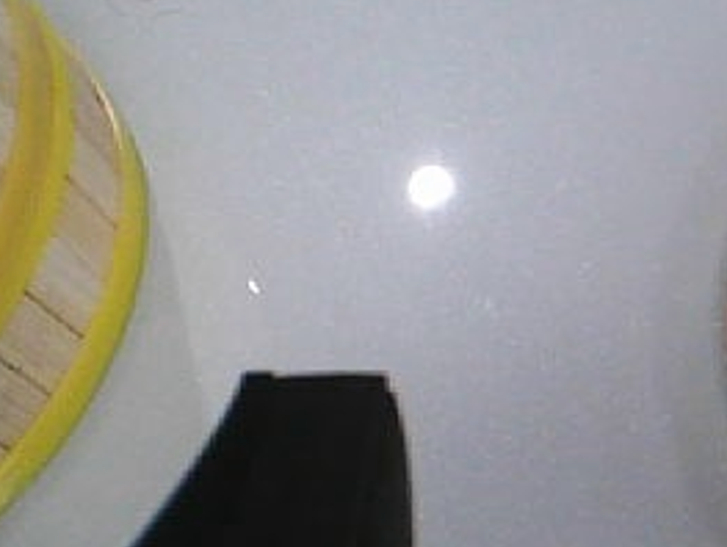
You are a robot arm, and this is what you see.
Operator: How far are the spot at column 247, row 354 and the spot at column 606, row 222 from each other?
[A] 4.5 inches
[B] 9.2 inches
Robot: A
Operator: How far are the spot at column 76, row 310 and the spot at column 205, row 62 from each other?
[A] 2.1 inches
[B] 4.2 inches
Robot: B
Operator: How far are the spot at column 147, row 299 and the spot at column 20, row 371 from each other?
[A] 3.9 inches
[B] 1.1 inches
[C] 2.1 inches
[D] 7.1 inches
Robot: C
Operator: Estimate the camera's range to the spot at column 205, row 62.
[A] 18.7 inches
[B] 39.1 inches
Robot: A
